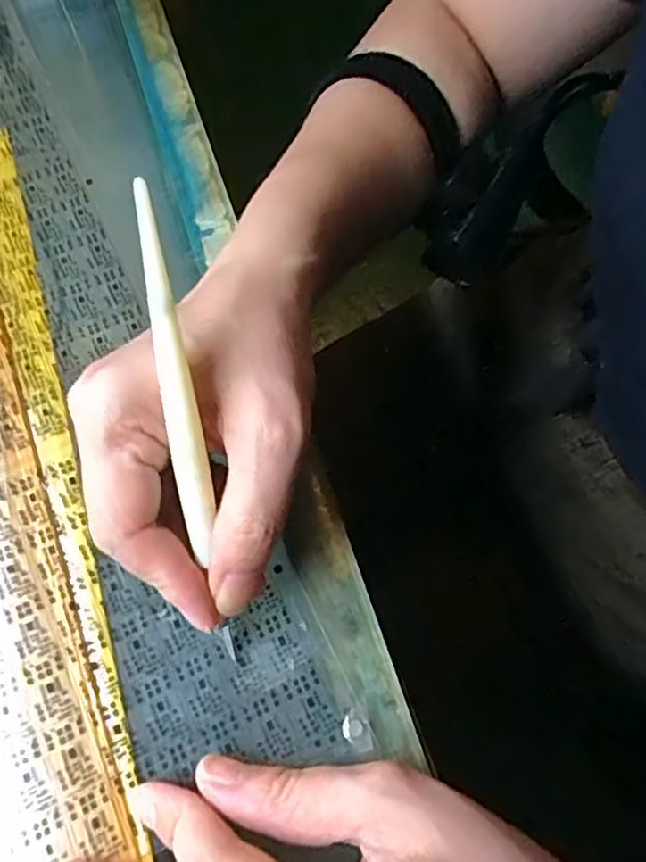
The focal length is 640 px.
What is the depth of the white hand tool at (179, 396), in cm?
19.1
